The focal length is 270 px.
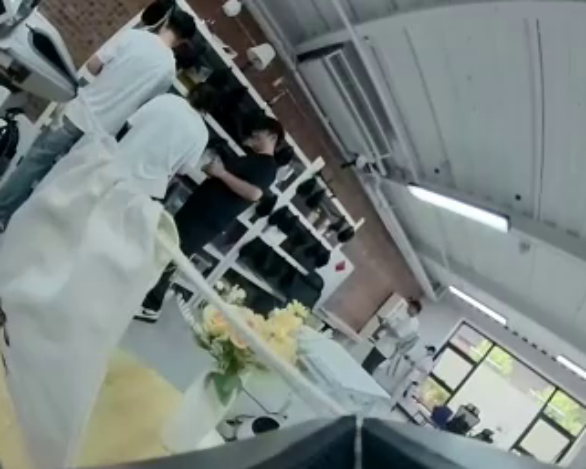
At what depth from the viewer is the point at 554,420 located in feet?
8.08

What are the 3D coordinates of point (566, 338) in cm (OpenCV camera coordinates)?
(363.1, 129.6, 233.1)

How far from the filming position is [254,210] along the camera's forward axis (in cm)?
287.2

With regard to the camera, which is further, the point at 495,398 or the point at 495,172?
the point at 495,398

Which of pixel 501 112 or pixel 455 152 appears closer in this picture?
pixel 501 112

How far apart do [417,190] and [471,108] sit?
3.527 feet

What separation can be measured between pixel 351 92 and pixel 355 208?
1.82m

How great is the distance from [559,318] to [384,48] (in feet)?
13.02

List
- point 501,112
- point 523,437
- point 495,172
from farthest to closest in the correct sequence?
1. point 523,437
2. point 495,172
3. point 501,112

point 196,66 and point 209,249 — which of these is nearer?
point 196,66

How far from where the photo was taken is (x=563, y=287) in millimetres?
2143

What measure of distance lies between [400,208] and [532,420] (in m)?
4.36

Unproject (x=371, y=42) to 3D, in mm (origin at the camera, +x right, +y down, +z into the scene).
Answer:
(611, -1774, 2256)

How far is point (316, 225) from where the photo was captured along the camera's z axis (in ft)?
10.74

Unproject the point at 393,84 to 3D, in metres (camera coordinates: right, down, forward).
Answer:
(0.897, -1.499, 2.464)

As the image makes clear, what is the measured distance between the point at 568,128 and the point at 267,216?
105.12 inches

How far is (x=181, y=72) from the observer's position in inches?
84.25

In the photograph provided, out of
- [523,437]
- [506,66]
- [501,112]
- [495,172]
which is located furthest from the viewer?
[523,437]

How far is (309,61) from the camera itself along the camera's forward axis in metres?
2.70

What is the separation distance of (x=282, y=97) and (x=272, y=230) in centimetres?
151.1

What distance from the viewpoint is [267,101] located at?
9.168 feet

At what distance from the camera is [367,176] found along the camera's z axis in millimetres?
3719

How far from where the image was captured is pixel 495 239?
278.7 cm
